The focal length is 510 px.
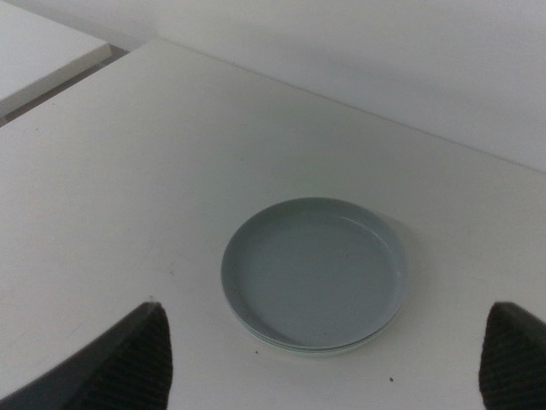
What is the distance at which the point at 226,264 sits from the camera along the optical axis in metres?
0.52

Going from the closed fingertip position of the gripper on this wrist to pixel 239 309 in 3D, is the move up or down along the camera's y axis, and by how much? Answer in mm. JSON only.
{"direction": "down", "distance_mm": 67}

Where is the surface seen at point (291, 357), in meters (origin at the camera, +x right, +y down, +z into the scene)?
(0.017, 0.138, 0.468)

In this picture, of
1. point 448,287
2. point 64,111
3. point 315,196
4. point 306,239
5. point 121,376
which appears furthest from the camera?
point 64,111

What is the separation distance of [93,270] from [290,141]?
287mm

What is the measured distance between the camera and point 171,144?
0.68 m

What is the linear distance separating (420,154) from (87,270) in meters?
0.42

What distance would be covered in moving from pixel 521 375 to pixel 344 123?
0.62 metres

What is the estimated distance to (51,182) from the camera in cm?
63.9

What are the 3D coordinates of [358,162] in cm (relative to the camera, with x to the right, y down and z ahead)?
(10.8, -5.4, 64.4)

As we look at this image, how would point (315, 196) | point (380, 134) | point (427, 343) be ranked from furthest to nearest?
1. point (380, 134)
2. point (315, 196)
3. point (427, 343)

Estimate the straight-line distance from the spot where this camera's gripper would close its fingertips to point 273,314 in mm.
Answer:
387

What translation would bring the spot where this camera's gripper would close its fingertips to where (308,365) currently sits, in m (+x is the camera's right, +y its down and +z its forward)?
(0.020, 0.112, 0.344)

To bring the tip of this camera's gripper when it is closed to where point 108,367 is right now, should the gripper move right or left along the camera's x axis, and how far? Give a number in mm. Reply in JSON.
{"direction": "left", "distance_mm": 40}

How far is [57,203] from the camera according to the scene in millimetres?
615

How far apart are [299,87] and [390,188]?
25.2 cm

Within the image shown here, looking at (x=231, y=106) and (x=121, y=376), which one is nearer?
(x=121, y=376)

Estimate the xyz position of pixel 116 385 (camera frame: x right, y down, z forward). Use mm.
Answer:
(-27, 31, 90)

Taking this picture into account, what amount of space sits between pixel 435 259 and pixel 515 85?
0.22 m

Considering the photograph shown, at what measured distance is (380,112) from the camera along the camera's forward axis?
2.343 ft

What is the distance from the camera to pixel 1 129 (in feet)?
2.36

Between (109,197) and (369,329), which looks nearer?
(369,329)

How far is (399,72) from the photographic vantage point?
655 millimetres

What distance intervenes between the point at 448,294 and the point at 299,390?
179mm

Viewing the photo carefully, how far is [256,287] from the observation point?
52.0 cm

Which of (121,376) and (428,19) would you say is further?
(428,19)

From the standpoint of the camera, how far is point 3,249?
0.57 m
